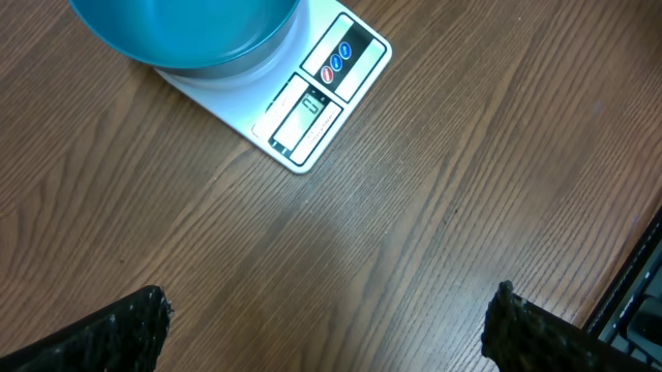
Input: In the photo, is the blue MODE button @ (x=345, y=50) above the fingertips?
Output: Yes
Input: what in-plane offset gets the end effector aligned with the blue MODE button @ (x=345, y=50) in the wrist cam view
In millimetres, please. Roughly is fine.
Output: right: 12 and up: 50
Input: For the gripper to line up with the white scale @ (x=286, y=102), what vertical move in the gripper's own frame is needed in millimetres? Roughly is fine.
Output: up: 8
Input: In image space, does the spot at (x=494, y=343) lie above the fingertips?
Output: No
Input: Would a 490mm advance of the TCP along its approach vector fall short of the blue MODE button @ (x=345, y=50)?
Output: No
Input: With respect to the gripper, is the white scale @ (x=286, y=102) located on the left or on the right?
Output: left
